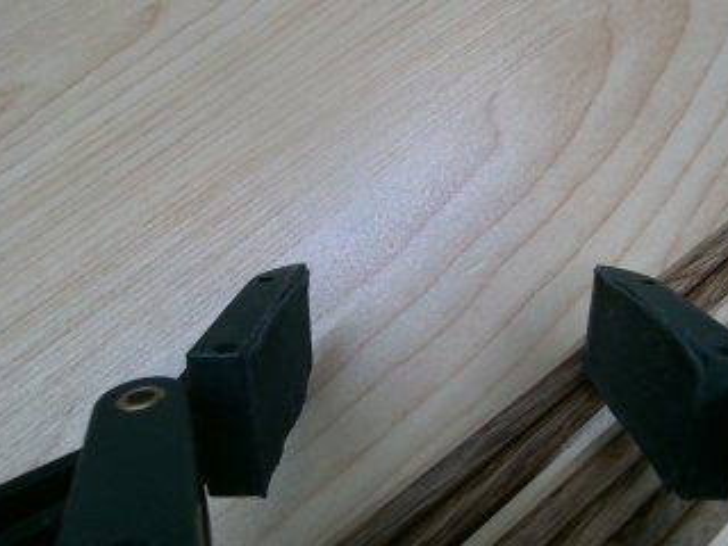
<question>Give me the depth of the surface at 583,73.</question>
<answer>About 13.9 cm.</answer>
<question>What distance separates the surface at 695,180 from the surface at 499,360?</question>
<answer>About 7.3 cm.</answer>
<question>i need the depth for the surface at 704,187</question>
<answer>About 12.3 cm.</answer>
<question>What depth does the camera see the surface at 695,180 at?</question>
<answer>About 12.4 cm.</answer>
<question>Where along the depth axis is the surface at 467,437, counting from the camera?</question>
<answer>About 10.4 cm.</answer>
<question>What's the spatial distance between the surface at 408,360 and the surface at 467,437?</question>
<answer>About 2.1 cm.</answer>
